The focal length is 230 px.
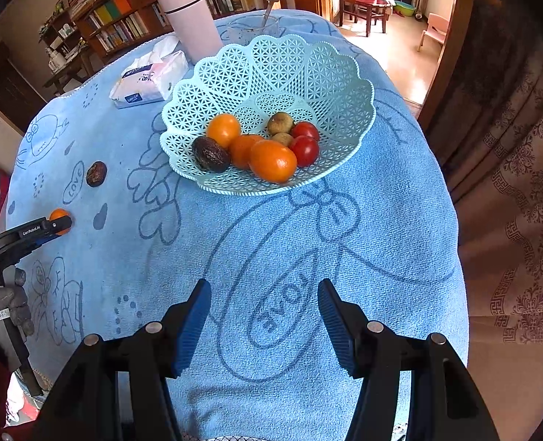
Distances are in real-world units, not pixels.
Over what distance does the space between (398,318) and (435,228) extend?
81mm

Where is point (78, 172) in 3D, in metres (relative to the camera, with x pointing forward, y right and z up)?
(0.280, -0.335, 0.089)

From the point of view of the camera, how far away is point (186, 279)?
0.20 m

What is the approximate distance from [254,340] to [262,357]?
17mm

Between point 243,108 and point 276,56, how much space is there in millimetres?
84

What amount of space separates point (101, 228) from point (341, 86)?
33.9 centimetres

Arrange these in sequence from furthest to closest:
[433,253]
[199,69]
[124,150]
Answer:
[124,150]
[199,69]
[433,253]

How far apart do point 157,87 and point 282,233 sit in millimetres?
281

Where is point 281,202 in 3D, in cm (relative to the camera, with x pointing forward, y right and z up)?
(21.1, 0.9, 1.7)

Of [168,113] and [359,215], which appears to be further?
[168,113]

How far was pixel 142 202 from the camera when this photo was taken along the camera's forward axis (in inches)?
9.28

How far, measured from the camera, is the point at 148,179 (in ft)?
0.80

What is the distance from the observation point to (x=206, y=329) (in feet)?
0.59

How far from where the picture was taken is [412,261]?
0.512 ft

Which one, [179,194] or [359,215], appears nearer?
[359,215]

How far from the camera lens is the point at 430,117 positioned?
0.51 meters

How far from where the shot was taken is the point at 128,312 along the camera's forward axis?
0.636 ft

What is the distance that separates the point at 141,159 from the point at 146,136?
38mm

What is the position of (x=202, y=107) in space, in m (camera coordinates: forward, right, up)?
(0.240, -0.082, 0.138)

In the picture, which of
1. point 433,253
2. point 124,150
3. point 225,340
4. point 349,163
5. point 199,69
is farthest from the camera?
point 124,150

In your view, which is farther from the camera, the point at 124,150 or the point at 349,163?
the point at 124,150

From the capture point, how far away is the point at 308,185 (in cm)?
21.0

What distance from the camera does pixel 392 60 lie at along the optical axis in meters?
1.40
